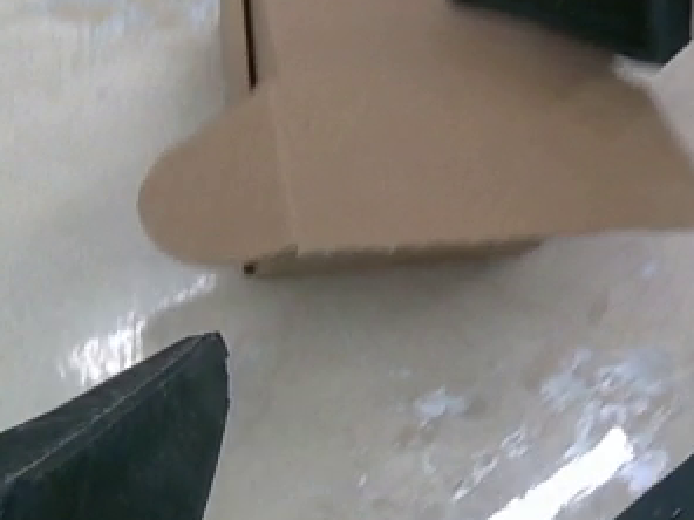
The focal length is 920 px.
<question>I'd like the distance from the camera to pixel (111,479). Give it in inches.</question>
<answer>4.4 in</answer>
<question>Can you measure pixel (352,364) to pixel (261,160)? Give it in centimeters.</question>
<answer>13.3 cm</answer>
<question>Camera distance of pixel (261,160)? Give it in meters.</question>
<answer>0.217 m</answer>
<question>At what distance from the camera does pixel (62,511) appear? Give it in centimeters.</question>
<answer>10.1 cm</answer>
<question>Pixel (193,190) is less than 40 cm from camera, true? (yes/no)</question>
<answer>Yes</answer>
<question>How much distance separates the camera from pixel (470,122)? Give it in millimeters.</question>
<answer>231 mm</answer>
